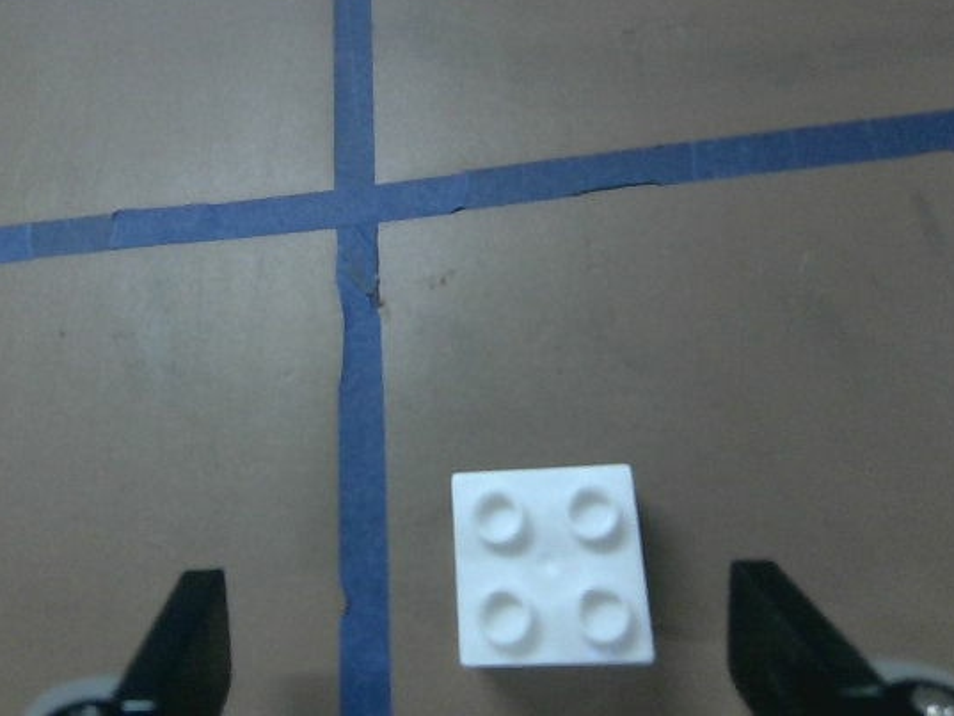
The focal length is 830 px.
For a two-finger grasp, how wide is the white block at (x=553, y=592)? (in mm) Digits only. 31
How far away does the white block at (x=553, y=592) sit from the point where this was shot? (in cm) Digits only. 13.8
